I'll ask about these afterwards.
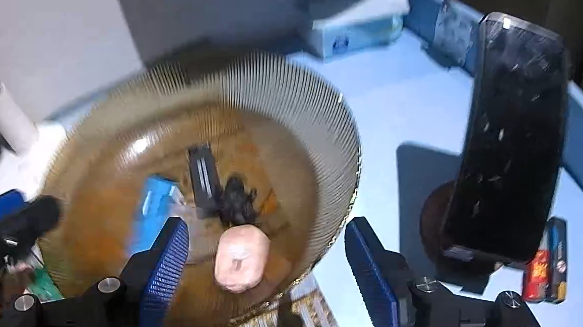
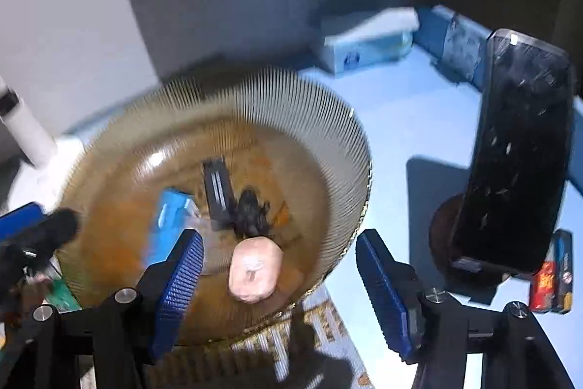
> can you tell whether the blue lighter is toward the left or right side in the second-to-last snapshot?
left
